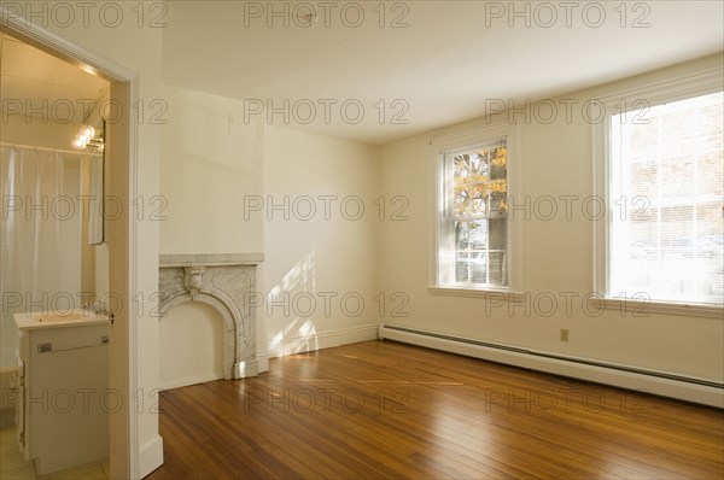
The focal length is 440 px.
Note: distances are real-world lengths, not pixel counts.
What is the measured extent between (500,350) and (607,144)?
226 centimetres

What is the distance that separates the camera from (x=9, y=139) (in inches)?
159

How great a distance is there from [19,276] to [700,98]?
5.72m

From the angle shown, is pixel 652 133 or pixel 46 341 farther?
pixel 652 133

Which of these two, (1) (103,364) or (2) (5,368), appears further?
(2) (5,368)

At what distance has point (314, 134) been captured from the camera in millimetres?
5504

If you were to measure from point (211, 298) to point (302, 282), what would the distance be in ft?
4.56

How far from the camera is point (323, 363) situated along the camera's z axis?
15.7ft

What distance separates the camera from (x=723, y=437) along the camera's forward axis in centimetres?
283

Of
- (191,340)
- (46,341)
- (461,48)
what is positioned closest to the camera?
(46,341)

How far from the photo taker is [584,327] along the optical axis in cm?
409

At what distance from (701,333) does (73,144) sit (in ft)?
18.2

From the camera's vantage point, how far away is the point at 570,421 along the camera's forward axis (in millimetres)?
3092

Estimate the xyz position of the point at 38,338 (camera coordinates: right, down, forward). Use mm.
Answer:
(-1941, 589, 2646)

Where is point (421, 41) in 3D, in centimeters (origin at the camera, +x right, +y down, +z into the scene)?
(43, -143, 319)

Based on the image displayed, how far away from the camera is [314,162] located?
5492mm

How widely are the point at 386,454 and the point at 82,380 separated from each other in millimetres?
1960

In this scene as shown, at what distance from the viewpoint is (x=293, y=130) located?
5.29 metres

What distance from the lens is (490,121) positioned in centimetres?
488

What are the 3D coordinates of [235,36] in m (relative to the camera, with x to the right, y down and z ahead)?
(-0.88, -1.42, 3.09)

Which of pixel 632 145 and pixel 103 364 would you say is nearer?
pixel 103 364

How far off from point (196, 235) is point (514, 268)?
10.5 feet

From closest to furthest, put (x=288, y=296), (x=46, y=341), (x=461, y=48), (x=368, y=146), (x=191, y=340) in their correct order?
1. (x=46, y=341)
2. (x=461, y=48)
3. (x=191, y=340)
4. (x=288, y=296)
5. (x=368, y=146)
